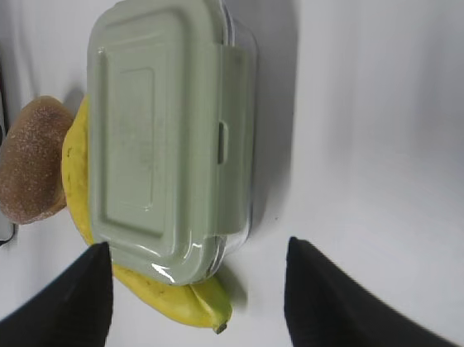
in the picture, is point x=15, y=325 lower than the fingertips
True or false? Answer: True
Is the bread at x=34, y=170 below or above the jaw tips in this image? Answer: Above
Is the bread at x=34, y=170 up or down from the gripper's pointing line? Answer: Down
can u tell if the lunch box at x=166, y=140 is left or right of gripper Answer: Left
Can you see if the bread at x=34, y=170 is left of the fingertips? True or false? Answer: True
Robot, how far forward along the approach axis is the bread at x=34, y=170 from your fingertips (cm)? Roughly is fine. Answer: 20 cm
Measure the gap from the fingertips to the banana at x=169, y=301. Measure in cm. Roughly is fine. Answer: 13 cm
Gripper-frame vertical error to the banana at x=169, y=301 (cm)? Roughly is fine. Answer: Down 9 cm
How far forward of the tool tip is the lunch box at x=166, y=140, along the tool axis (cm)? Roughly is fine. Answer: 8 cm
